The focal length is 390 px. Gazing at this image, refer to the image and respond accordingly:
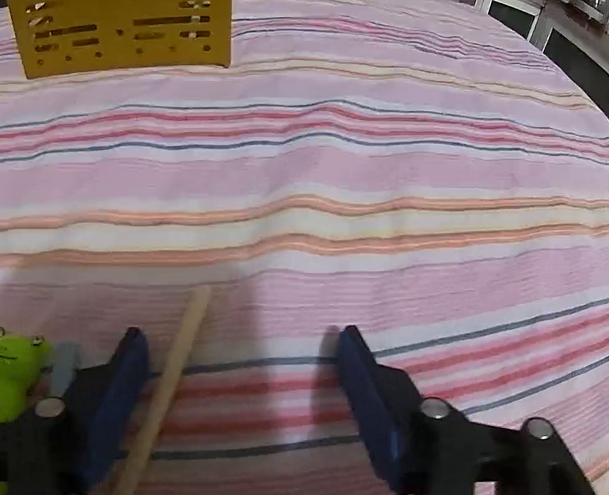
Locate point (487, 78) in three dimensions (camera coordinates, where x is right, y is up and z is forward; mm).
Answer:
(159, 137, 277)

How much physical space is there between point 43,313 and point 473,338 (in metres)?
0.157

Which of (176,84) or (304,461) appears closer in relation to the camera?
(304,461)

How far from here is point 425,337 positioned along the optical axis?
0.434ft

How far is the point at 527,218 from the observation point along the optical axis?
17.8cm

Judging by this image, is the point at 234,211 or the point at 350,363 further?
the point at 234,211

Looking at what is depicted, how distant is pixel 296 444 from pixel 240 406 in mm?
20

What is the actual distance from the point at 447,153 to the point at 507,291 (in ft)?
0.276

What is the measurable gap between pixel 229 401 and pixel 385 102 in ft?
0.617

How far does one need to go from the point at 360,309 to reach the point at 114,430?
3.51 inches

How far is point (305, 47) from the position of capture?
254 millimetres

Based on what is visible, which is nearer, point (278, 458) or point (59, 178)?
point (278, 458)

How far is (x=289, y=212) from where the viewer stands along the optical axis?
0.513ft

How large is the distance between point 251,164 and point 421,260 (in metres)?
0.085

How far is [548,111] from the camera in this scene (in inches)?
10.27

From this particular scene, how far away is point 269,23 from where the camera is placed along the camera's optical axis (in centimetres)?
27.5

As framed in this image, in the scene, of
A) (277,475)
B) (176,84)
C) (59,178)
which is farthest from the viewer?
(176,84)

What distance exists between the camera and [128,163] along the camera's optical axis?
160mm

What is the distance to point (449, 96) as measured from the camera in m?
0.241

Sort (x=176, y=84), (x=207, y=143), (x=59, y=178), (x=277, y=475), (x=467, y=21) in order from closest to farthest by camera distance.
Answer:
(x=277, y=475) → (x=59, y=178) → (x=207, y=143) → (x=176, y=84) → (x=467, y=21)

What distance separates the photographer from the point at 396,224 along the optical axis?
0.162 metres

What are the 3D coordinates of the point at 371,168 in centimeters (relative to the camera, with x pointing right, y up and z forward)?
(3.3, 3.7, 18.0)

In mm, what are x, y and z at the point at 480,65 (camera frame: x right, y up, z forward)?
(165, 158, 294)
